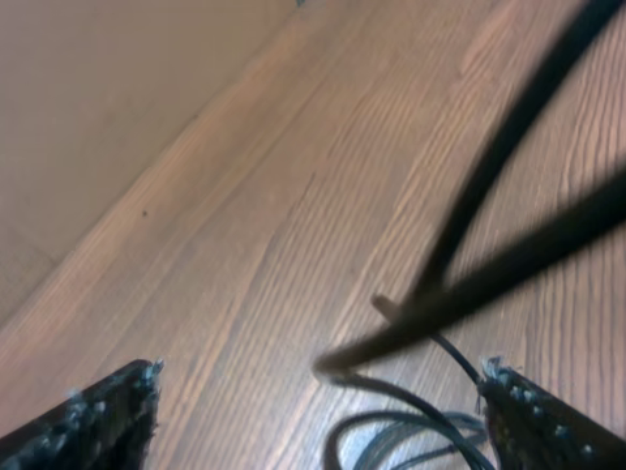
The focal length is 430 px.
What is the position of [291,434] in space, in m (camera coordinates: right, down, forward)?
(-0.018, 0.170, 0.361)

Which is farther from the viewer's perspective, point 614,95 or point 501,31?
point 501,31

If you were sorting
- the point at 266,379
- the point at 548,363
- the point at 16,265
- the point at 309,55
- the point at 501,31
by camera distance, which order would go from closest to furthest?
the point at 548,363
the point at 266,379
the point at 16,265
the point at 501,31
the point at 309,55

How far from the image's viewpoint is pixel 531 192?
17.99 inches

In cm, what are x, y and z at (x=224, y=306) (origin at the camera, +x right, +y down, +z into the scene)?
(-9.3, 7.6, 45.7)

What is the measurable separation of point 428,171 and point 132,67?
0.419m

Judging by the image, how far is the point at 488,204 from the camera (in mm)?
461

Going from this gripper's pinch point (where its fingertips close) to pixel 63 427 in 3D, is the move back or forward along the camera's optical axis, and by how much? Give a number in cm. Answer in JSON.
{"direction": "back", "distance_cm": 2.9}

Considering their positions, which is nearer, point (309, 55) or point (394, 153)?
point (394, 153)

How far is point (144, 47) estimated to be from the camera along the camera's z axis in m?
0.590

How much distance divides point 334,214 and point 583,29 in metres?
0.488

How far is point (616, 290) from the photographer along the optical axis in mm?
372

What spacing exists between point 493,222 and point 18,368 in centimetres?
53.7

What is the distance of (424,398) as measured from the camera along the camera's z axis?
35.4 centimetres

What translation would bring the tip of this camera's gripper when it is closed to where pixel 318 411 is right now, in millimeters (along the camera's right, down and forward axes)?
(3, 120, 272)

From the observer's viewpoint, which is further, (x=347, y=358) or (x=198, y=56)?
(x=198, y=56)

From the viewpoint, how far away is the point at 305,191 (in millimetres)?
534

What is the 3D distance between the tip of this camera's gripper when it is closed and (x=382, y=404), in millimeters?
292

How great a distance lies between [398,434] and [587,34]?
625mm

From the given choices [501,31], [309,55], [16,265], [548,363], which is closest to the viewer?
[548,363]

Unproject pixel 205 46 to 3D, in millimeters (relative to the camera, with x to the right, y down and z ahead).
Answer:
(-171, -300, 680)

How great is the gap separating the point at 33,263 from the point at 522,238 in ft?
1.860

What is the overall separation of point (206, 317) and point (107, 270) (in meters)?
0.164

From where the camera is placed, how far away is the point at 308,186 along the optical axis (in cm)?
54.0

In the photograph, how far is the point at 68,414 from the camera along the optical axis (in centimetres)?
7.1

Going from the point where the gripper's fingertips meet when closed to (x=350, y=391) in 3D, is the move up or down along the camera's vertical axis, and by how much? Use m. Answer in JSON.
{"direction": "down", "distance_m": 0.103}

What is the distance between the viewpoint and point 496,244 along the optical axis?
42.8 cm
